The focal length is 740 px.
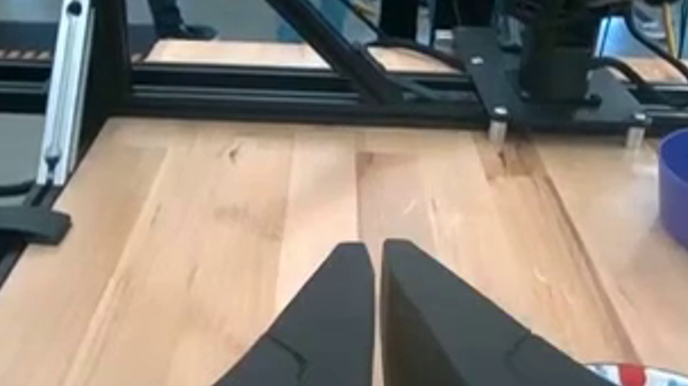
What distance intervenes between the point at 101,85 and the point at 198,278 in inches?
8.75

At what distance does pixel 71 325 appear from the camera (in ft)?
1.226

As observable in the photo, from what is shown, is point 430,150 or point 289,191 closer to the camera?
point 289,191

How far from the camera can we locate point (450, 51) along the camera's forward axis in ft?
2.328

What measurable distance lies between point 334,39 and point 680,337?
30.7 centimetres

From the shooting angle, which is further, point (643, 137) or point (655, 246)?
point (643, 137)

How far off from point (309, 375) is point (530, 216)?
43.4 cm

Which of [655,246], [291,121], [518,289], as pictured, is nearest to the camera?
[518,289]

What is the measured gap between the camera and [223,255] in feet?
1.418

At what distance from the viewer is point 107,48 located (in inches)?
21.59

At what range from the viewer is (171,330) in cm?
37.4

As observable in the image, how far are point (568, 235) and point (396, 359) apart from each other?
1.307 ft

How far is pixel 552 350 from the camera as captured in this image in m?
0.074

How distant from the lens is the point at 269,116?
0.583 m

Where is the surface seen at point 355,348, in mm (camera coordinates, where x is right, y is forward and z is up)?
(1, 72, -15)

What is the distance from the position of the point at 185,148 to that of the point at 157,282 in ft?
0.520

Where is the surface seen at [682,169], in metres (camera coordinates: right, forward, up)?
(0.222, 0.496, 0.016)

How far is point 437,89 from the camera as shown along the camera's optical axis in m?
0.616

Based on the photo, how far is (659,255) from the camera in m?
0.453

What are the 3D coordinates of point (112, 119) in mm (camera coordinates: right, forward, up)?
(-184, 575, 59)

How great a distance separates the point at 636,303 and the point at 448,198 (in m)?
0.135

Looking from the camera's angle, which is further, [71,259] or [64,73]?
[64,73]

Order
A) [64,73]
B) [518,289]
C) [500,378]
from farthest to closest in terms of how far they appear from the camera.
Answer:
[64,73], [518,289], [500,378]
